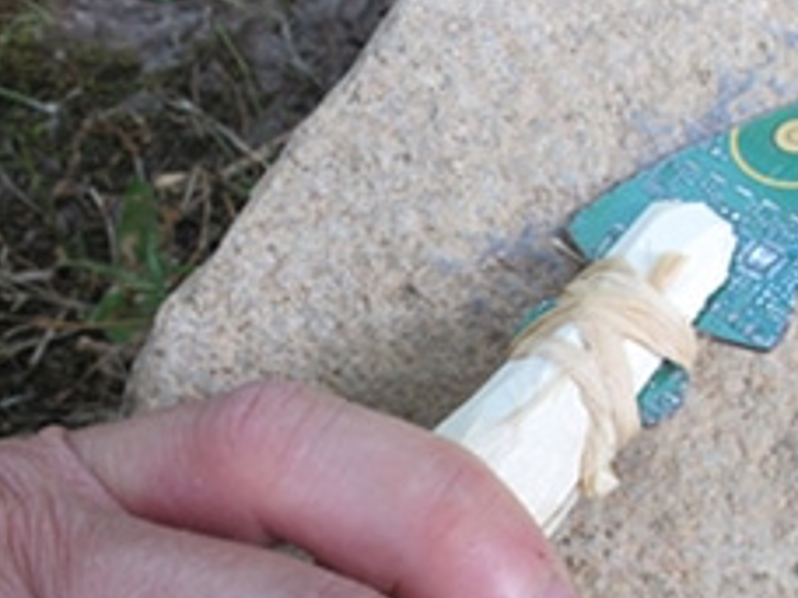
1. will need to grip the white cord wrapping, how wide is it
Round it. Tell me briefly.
That'd be about 2 cm.
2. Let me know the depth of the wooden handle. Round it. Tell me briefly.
Roughly 29 cm from the viewpoint.
